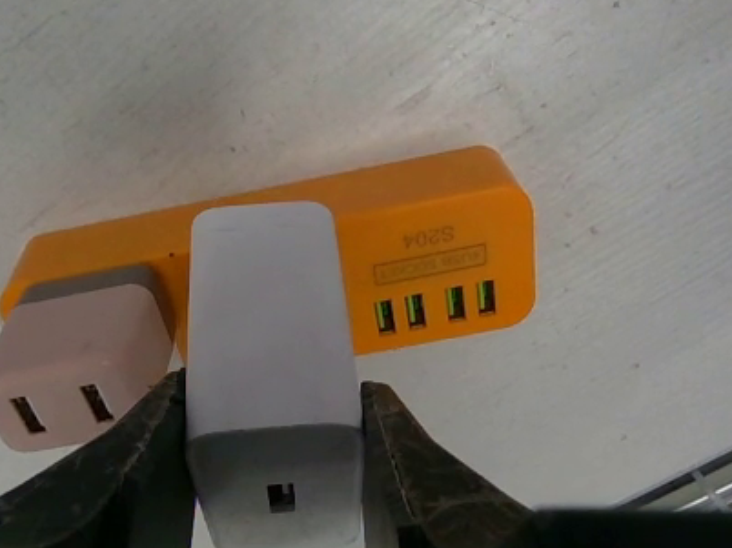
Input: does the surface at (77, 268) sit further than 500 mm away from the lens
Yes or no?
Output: No.
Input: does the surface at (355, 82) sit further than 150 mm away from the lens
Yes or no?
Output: Yes.
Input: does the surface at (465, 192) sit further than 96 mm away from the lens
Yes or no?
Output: Yes.
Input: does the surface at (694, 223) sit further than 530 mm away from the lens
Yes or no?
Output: No.
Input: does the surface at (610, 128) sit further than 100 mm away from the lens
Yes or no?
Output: Yes.
